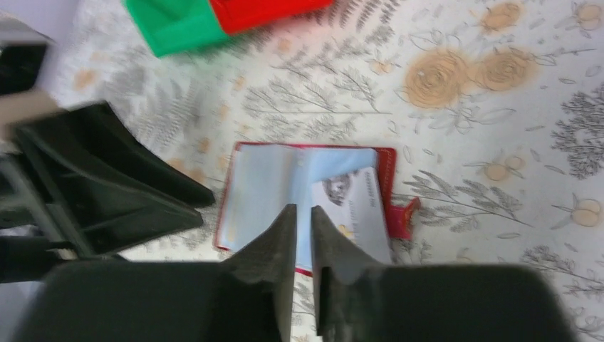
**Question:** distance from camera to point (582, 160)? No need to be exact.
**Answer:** About 17 centimeters.

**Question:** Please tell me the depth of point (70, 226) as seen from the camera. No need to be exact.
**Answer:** About 20 centimeters.

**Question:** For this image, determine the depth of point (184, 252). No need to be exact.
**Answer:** About 32 centimeters.

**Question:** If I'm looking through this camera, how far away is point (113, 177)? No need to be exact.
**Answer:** About 21 centimeters.

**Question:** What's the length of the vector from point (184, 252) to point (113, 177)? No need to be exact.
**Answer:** About 14 centimeters.

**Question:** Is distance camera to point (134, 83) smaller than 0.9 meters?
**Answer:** Yes.

